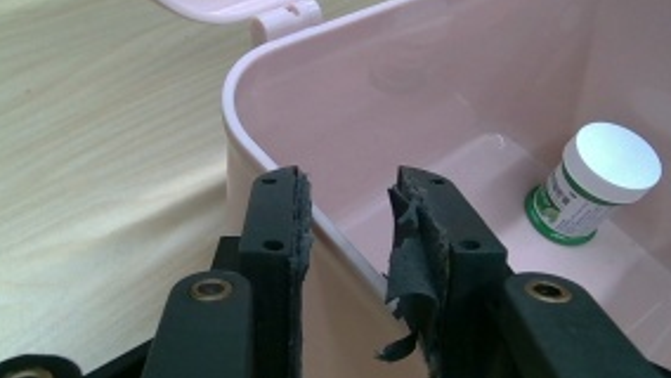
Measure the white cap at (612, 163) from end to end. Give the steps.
Real size ≈ 3.9 cm
Endpoints: (580, 131), (643, 194)
Size in the image = √((643 - 580)² + (194 - 131)²) = 89 px
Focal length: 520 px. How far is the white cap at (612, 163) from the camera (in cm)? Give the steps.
Depth = focal length · real size / size in the image = 520 · 3.9 / 89 = 22.8 cm
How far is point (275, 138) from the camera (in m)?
0.165
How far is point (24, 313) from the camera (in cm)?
20.9
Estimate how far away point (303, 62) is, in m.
0.142
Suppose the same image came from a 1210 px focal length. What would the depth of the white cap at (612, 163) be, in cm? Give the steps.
Depth = focal length · real size / size in the image = 1210 · 3.9 / 89 = 53.0 cm
